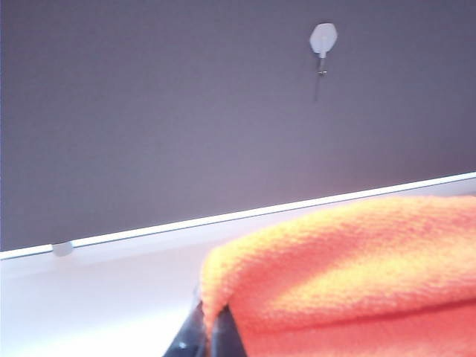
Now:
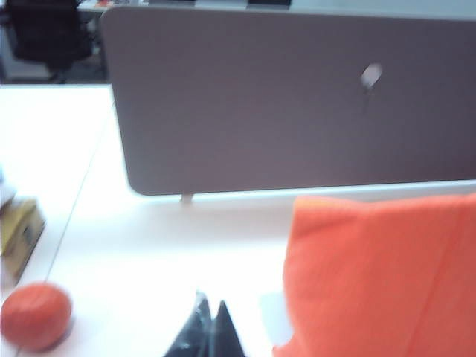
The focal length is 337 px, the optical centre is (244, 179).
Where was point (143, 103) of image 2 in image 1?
out of view
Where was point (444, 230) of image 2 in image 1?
out of view
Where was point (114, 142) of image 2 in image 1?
out of view
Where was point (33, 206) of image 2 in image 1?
out of view
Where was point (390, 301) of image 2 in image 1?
out of view
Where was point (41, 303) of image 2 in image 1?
out of view
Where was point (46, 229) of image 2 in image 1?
out of view
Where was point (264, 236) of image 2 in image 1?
[179, 291]
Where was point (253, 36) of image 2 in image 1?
out of view
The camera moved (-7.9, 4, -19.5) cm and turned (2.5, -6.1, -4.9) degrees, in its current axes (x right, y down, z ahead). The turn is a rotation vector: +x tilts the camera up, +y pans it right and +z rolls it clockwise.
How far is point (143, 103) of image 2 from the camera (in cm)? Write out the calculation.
Same point in image 1: out of view, so can't triangulate
Depth ≈ 51.3 cm
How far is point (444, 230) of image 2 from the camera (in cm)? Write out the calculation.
Same point in image 1: out of view, so can't triangulate
Depth ≈ 29.4 cm
